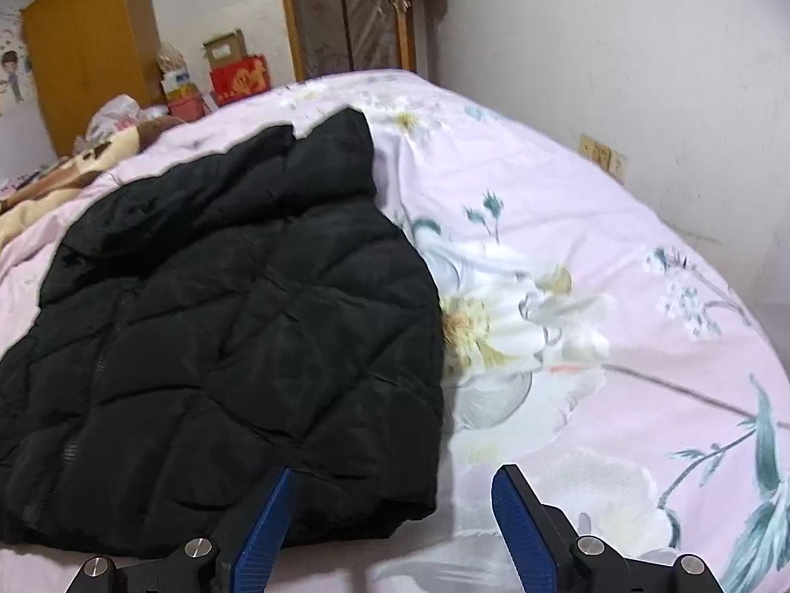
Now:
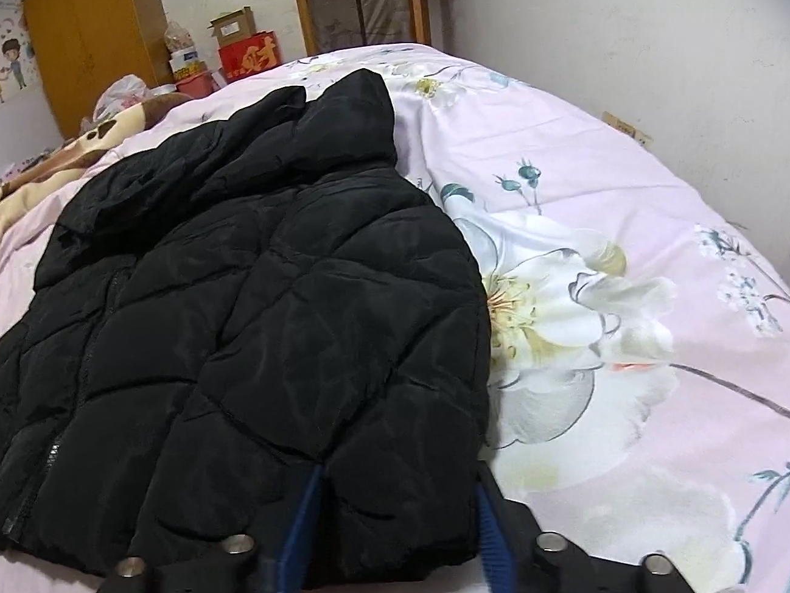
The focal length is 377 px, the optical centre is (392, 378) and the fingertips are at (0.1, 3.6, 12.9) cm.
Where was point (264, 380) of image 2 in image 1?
[258, 380]
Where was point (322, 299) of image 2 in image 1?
[308, 318]
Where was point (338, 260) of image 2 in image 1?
[322, 287]
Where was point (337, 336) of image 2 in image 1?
[319, 346]
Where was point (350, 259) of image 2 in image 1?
[332, 286]
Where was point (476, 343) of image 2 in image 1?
[432, 349]
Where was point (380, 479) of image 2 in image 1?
[351, 452]
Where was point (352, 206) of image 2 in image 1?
[335, 240]
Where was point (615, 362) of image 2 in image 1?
[551, 366]
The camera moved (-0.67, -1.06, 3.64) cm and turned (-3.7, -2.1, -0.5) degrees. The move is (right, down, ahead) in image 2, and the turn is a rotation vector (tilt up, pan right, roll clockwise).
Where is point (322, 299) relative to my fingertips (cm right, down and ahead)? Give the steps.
Same point in image 1: (308, 318)
Lens distortion: small
Without the rotation = (308, 318) rotated by (3.7, 2.1, 0.5) degrees = (322, 293)
Parallax in y = 293 − 299 = -6 px, too small to triangulate
Estimated depth ≈ 16.8 cm
Right of the camera = (x − centre x) × depth / focal length = (322 − 392) × 16.8 / 377 = -3.1 cm
Down from the camera = (y − centre y) × depth / focal length = (299 − 378) × 16.8 / 377 = -3.5 cm
From the fingertips = (right, down, depth) − fingertips = (-3.1, -3.5, 16.8) − (0.1, 3.6, 12.9) = (-3.2, -7.1, 3.9) cm
Would the fingertips close on that exact spot? no
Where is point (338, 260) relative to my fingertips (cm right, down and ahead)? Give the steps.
Same point in image 1: (322, 287)
Lens distortion: small
Without the rotation = (322, 287) rotated by (3.7, 2.1, 0.5) degrees = (336, 261)
Parallax in x = 336 − 338 = -2 px, too small to triangulate
Estimated depth ≈ 18.4 cm
Right of the camera ≈ -2.8 cm
Down from the camera ≈ -6.0 cm
From the fingertips = (right, down, depth) − fingertips = (-2.8, -6.0, 18.4) − (0.1, 3.6, 12.9) = (-2.9, -9.6, 5.5) cm
Would the fingertips close on that exact spot? no
